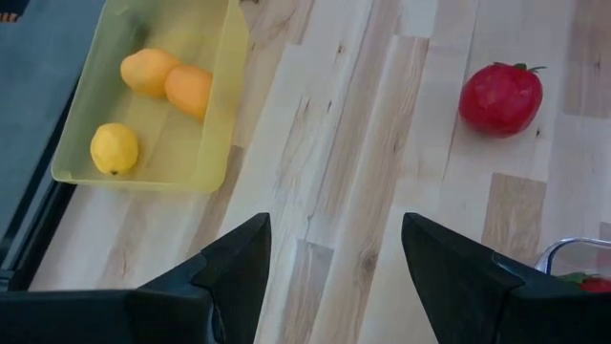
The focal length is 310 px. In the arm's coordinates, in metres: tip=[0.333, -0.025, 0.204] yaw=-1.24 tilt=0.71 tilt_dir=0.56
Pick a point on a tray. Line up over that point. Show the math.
Tray: pixel (194, 28)
Where the gripper would land: (361, 264)
Gap right in the image ≈ -0.216 m
Gap up in the image ≈ 0.327 m
Image right, in the arm's axes = (cos(yaw), sin(yaw)) = (cos(-1.24), sin(-1.24)) = (0.325, -0.946)
Image up, in the arm's axes = (-sin(yaw), cos(yaw)) = (0.946, 0.325)
Move = gap right × image right + gap up × image up = -0.216 × (0.325, -0.946) + 0.327 × (0.946, 0.325) = (0.239, 0.311) m
Target = tip + move = (0.333, -0.025) + (0.239, 0.311) = (0.572, 0.286) m
Length of the move = √(0.239² + 0.311²) = 0.392 m
Lined up before moving (within 0.02 m)? 0.392 ≥ 0.02, so no
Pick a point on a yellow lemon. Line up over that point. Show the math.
Yellow lemon: pixel (113, 148)
Where the gripper would land: (361, 264)
Gap right in the image ≈ -0.283 m
Gap up in the image ≈ 0.135 m
Image right, in the arm's axes = (cos(yaw), sin(yaw)) = (cos(-1.24), sin(-1.24)) = (0.325, -0.946)
Image up, in the arm's axes = (-sin(yaw), cos(yaw)) = (0.946, 0.325)
Move = gap right × image right + gap up × image up = -0.283 × (0.325, -0.946) + 0.135 × (0.946, 0.325) = (0.036, 0.312) m
Target = tip + move = (0.333, -0.025) + (0.036, 0.312) = (0.369, 0.287) m
Length of the move = √(0.036² + 0.312²) = 0.314 m
Lined up before moving (within 0.02 m)? 0.314 ≥ 0.02, so no
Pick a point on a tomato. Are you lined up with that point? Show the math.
Tomato: pixel (501, 96)
Where the gripper would land: (361, 264)
Gap right in the image ≈ 0.128 m
Gap up in the image ≈ 0.130 m
Image right, in the arm's axes = (cos(yaw), sin(yaw)) = (cos(-1.24), sin(-1.24)) = (0.325, -0.946)
Image up, in the arm's axes = (-sin(yaw), cos(yaw)) = (0.946, 0.325)
Move = gap right × image right + gap up × image up = 0.128 × (0.325, -0.946) + 0.130 × (0.946, 0.325) = (0.165, -0.079) m
Target = tip + move = (0.333, -0.025) + (0.165, -0.079) = (0.498, -0.104) m
Length of the move = √(0.165² + (-0.079)²) = 0.183 m
Lined up (within 0.02 m)? 0.183 ≥ 0.02, so no
